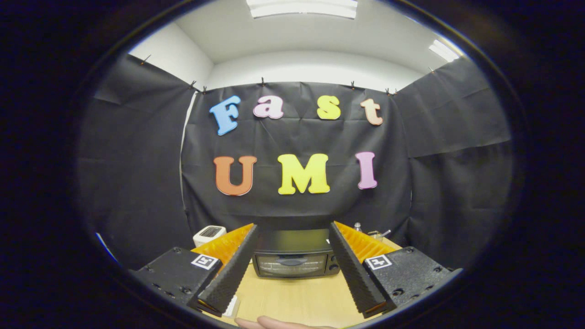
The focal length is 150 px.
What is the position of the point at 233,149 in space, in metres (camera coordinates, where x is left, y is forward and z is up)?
(0.436, 0.967, 0.169)

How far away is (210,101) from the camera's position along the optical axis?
1005 mm

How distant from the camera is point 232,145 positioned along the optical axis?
3.184 feet

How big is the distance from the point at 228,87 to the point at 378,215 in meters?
1.739

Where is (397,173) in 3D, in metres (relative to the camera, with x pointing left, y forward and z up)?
(-0.811, 1.010, -0.031)

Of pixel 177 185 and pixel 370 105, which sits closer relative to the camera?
pixel 177 185

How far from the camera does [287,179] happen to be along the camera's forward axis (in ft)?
3.157

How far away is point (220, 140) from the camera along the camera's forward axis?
0.966 m

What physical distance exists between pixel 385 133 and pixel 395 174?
0.397 m

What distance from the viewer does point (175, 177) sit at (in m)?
0.776

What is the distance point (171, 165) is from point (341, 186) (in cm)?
118.2

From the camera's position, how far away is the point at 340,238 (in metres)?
0.113

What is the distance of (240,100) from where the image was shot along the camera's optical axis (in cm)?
104.1

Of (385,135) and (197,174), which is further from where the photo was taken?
(385,135)

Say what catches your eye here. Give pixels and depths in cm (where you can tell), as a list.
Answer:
- small white appliance (209,234): 55.1 cm
- black toaster oven (295,258): 40.4 cm
- wooden table (297,297)

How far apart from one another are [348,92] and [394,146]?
0.709 meters

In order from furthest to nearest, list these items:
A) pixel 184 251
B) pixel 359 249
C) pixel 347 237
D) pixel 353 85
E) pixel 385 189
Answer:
pixel 353 85, pixel 385 189, pixel 347 237, pixel 359 249, pixel 184 251

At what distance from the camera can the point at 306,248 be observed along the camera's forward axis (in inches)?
17.93
